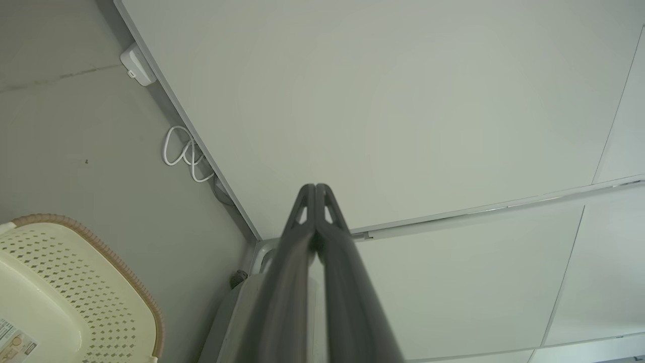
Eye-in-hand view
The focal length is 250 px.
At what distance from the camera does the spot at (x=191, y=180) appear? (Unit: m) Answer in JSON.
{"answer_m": 0.779}
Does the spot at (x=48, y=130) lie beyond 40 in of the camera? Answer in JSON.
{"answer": false}
